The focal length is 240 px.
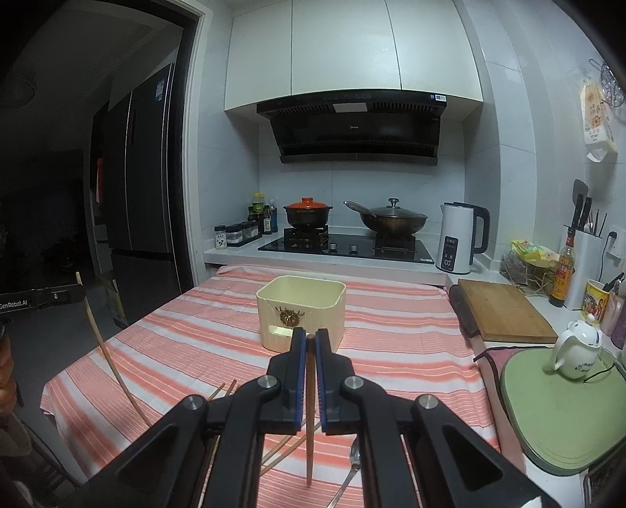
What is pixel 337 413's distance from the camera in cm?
6.3

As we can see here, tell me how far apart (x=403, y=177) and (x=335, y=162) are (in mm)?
409

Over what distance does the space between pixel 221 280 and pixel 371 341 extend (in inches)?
24.09

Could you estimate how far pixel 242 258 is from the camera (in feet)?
3.27

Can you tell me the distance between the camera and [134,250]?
1.20 m

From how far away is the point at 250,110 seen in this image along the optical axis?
107.1 centimetres

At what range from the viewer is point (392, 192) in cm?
127.1

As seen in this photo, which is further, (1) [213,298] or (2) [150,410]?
(1) [213,298]

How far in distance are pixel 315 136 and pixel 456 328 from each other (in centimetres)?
112.2

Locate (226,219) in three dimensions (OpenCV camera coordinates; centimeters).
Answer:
(-43.8, -27.0, 120.5)

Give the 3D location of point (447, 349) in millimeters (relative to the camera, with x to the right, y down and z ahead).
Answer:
(303, 175, 446)

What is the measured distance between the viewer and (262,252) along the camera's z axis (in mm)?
1037

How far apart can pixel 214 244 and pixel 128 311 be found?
1083 mm

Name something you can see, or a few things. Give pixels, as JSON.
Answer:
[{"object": "stove", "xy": [344, 244]}]

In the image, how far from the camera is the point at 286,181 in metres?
1.44

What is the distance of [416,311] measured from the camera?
2.049 ft

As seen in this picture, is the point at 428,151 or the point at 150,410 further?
the point at 428,151

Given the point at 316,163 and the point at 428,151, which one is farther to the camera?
the point at 316,163
